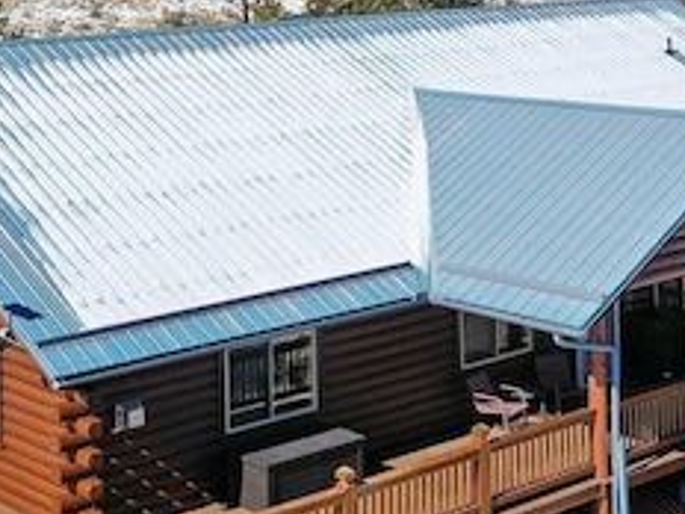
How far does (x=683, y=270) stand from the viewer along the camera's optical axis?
1702 cm

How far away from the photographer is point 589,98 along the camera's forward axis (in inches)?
933

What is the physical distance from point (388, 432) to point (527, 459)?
6.67ft

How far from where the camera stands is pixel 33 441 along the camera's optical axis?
14695 mm

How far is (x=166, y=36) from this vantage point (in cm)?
2029

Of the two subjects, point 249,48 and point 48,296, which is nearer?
point 48,296

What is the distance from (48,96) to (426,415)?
6251mm

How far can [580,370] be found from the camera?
61.6ft

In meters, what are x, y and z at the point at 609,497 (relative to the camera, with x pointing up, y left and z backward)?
(-2.86, -3.16, -16.73)

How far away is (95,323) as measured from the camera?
14144mm

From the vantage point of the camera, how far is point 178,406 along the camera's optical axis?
15250 mm

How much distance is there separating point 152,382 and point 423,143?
6525 mm

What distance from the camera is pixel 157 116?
18161 mm

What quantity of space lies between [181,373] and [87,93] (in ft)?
15.3

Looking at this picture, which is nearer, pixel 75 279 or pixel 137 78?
pixel 75 279

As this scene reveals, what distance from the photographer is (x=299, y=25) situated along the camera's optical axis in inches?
876

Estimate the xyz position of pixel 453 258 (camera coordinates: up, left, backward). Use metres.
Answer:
(-0.03, -1.34, -17.26)

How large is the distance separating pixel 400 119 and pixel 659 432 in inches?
235

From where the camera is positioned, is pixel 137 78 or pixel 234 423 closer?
pixel 234 423

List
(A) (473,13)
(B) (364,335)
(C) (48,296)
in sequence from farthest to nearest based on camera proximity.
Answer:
(A) (473,13) > (B) (364,335) > (C) (48,296)

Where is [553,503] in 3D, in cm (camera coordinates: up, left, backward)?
(-284, -242, -1615)

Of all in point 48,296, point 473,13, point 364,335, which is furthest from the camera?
point 473,13

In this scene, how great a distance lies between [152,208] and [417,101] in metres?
6.03
